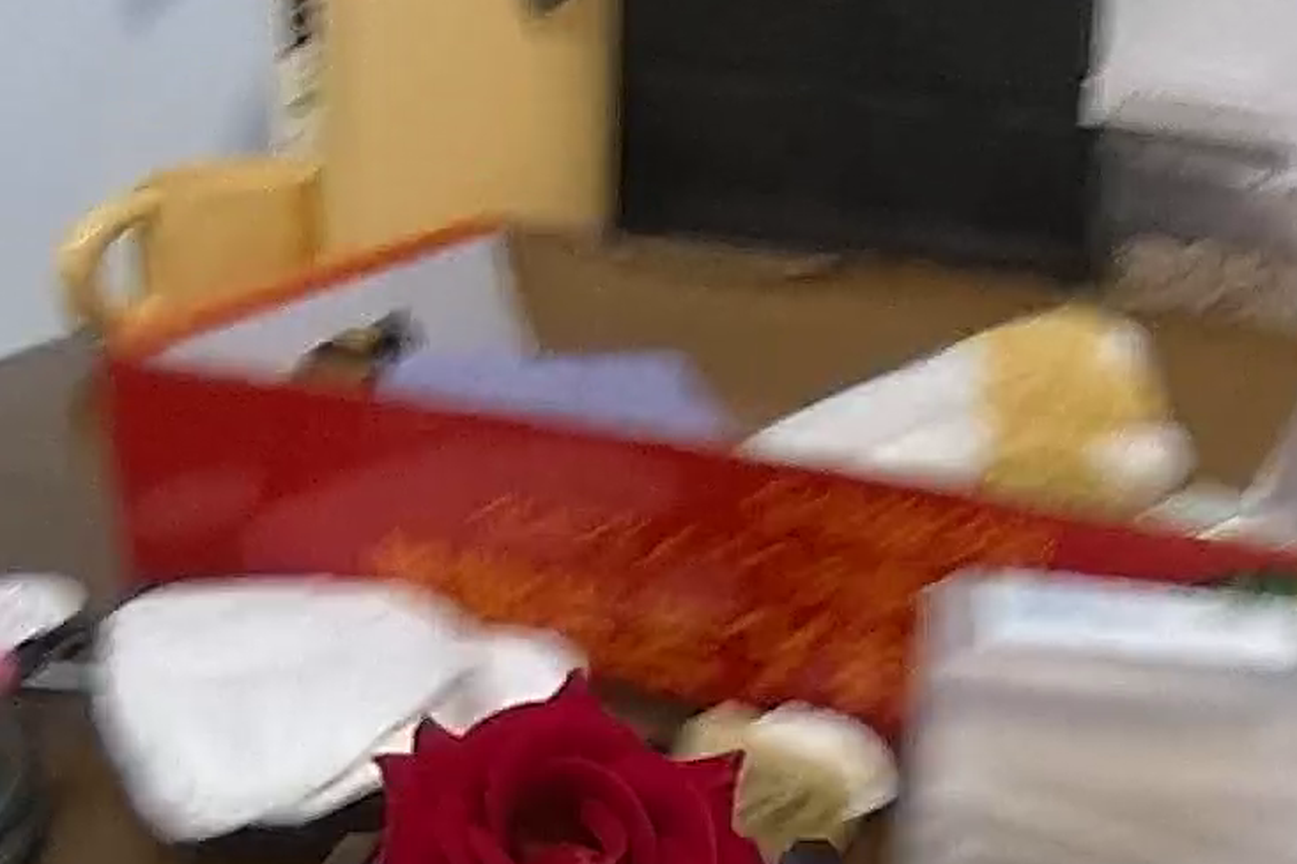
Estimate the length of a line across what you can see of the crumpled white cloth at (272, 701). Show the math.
Actual span: about 10.6 cm
Opposite edges: (98, 729), (573, 653)
Span in the image = sqrt((573 - 98)^2 + (729 - 653)^2) = 481 px
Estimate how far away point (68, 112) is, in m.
0.96
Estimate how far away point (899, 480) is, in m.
0.25
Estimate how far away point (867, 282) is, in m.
0.47
